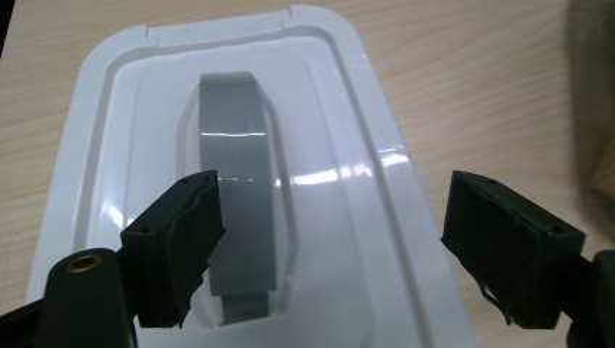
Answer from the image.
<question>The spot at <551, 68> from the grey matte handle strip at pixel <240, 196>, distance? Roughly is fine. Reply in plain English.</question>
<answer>Between the spot at <551, 68> and the grey matte handle strip at pixel <240, 196>, the distance is 21 cm.</answer>
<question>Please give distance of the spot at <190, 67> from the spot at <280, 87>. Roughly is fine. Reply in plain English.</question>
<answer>Going straight from the spot at <190, 67> to the spot at <280, 87> covers 6 cm.</answer>
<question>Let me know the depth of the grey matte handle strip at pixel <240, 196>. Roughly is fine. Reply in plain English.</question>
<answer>The grey matte handle strip at pixel <240, 196> is at a depth of 10 cm.</answer>
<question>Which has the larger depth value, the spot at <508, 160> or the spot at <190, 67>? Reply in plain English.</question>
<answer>Of the spot at <508, 160> and the spot at <190, 67>, the camera is farther from the spot at <190, 67>.</answer>
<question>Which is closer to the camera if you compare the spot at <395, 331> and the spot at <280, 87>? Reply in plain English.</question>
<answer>Of the spot at <395, 331> and the spot at <280, 87>, the shallower in depth is the spot at <395, 331>.</answer>
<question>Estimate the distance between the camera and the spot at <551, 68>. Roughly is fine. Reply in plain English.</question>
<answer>The spot at <551, 68> is at a depth of 19 cm.</answer>
